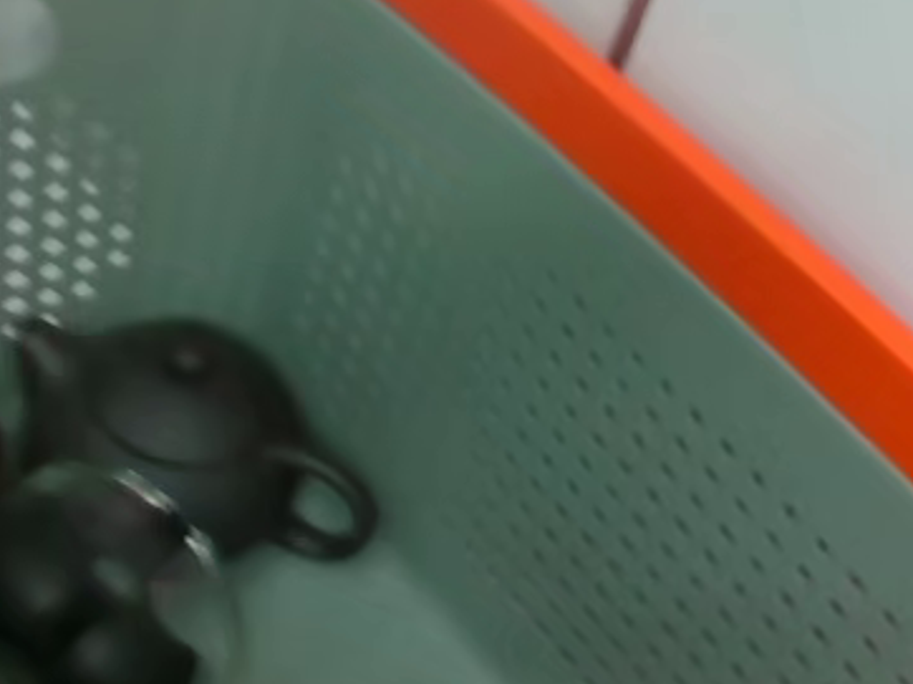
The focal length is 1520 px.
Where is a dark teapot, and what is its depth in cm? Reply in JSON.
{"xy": [172, 402], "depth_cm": 42.6}
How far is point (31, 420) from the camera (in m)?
0.431
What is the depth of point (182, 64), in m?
0.410
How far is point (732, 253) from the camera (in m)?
0.333
